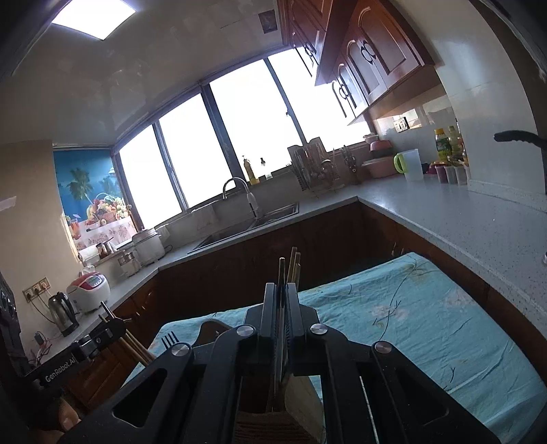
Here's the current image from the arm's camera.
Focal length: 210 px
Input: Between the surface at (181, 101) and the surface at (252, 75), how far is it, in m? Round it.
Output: Roughly 0.8 metres
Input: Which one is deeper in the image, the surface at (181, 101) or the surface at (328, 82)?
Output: The surface at (181, 101)
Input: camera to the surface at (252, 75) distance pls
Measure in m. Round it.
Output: Roughly 1.6 metres
